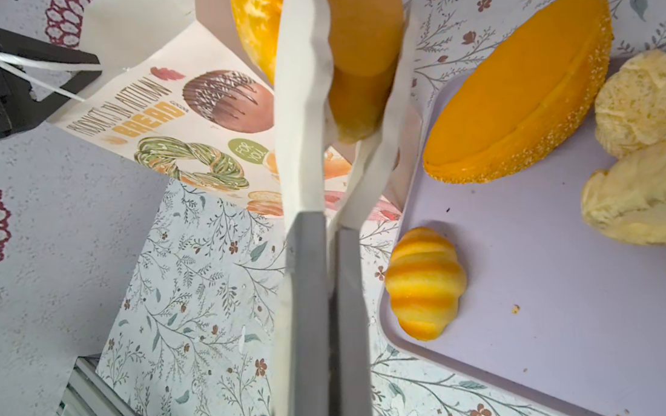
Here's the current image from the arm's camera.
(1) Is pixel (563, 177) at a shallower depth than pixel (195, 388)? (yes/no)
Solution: yes
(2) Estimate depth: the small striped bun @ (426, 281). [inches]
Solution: 13.1
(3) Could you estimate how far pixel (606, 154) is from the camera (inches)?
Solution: 13.1
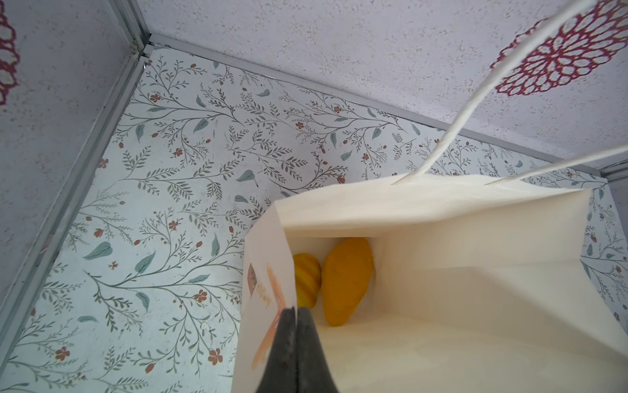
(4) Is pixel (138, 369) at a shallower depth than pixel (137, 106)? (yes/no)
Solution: yes
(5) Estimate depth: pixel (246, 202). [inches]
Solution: 14.4
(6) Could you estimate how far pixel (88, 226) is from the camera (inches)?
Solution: 12.3
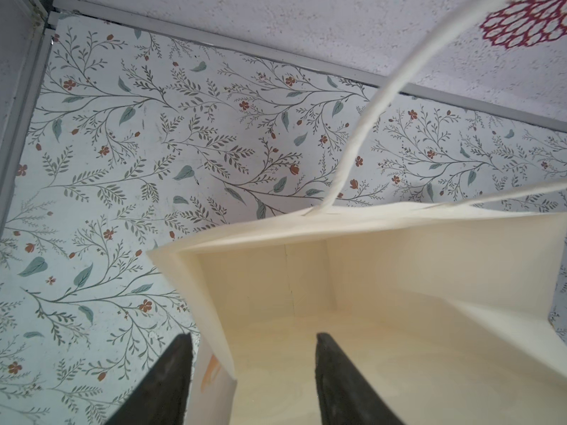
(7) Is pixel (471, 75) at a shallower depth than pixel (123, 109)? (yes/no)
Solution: no
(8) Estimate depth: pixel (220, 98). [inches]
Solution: 14.8
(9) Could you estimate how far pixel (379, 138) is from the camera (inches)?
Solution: 17.7
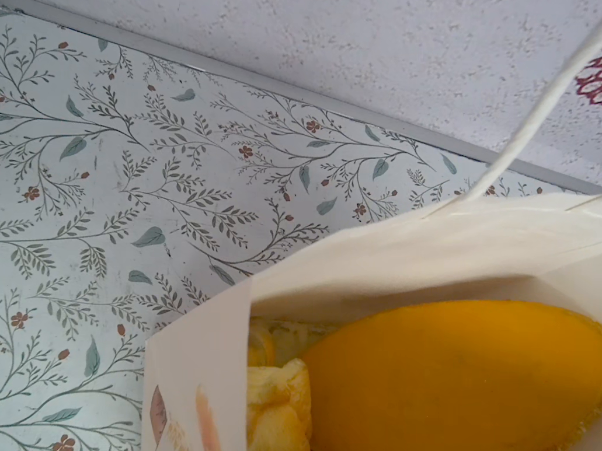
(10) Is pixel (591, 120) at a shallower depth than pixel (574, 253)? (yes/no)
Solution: no
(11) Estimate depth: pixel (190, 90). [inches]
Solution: 17.8
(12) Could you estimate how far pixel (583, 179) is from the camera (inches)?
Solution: 25.3
